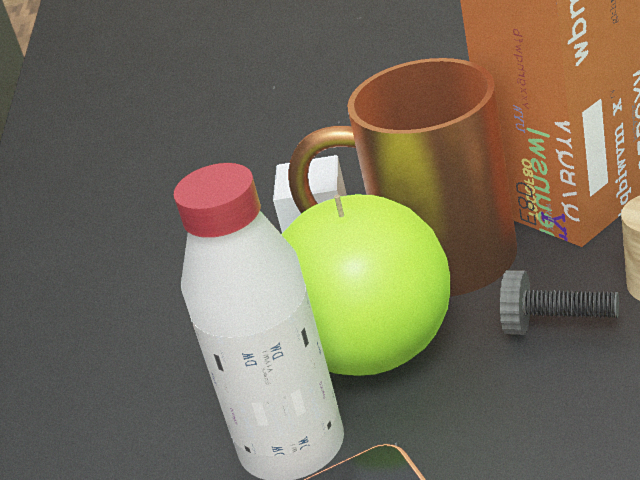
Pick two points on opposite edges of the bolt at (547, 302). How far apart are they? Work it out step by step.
Real size ~ 5.0 cm
Endpoints: (500, 302), (618, 302)
Size in the image = 618 - 500 = 118 px
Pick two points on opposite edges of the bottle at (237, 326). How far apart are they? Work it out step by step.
Real size ~ 4.6 cm
Endpoints: (198, 340), (309, 303)
Size in the image = sqrt((309 - 198)**2 + (340 - 303)**2) = 117 px
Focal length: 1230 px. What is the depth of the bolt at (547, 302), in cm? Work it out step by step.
Distance from the camera = focal length * real size / size in the image = 1230 * 5.0 / 118 = 52.1 cm
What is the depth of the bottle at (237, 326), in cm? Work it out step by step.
Distance from the camera = focal length * real size / size in the image = 1230 * 4.6 / 117 = 48.4 cm
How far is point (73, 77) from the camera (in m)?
0.876
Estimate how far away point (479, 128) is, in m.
0.544
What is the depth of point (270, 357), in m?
0.473
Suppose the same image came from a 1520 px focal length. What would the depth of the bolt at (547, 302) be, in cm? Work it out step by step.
Distance from the camera = focal length * real size / size in the image = 1520 * 5.0 / 118 = 64.4 cm
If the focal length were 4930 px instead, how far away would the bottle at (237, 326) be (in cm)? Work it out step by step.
Distance from the camera = focal length * real size / size in the image = 4930 * 4.6 / 117 = 193.8 cm
